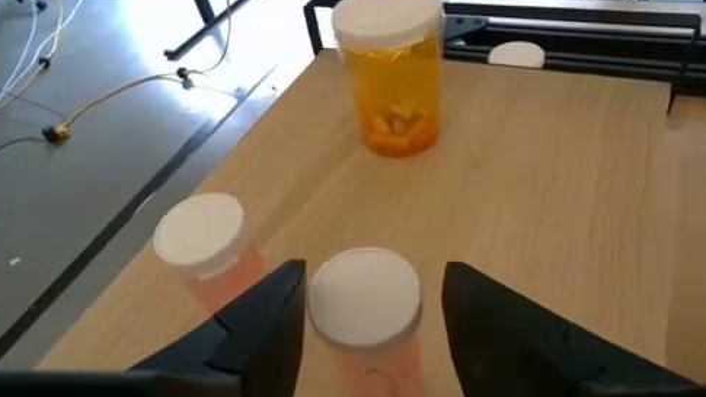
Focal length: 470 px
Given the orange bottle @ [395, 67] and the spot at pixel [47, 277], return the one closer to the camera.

The orange bottle @ [395, 67] sits closer.

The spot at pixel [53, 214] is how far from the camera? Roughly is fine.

191 cm or so.

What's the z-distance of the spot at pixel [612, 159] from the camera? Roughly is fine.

Its depth is about 20 cm.

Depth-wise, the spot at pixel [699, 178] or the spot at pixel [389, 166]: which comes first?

The spot at pixel [389, 166] is nearer the lens.

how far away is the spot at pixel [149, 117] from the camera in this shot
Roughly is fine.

Estimated at 231 cm.

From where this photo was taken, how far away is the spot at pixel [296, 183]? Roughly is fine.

About 23 cm.

